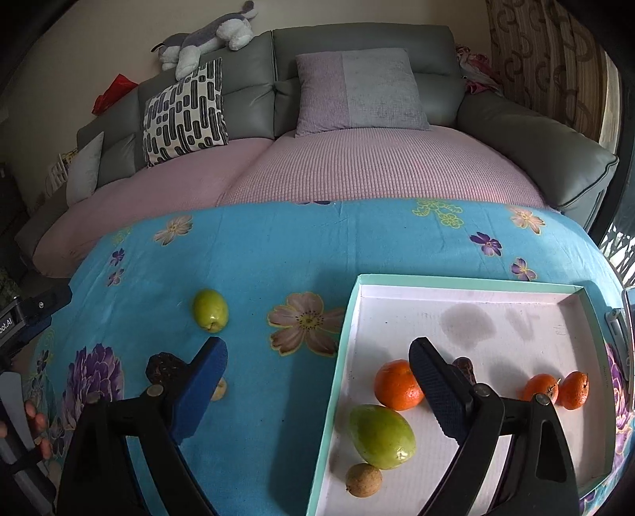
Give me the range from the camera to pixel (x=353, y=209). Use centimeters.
~33.7 centimeters
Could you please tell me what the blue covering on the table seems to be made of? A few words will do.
Printed fabric
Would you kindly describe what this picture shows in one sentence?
Two black grippers reach over a table with a blue floral cloth, where fruit lies both on the cloth and in a shallow white box, with a grey sofa behind.
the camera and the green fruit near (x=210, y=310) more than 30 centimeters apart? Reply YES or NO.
NO
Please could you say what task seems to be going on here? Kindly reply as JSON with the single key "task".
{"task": "moving fruit between the table and a shallow box"}
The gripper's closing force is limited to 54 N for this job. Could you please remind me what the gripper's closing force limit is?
The closing force limit is 54 N.
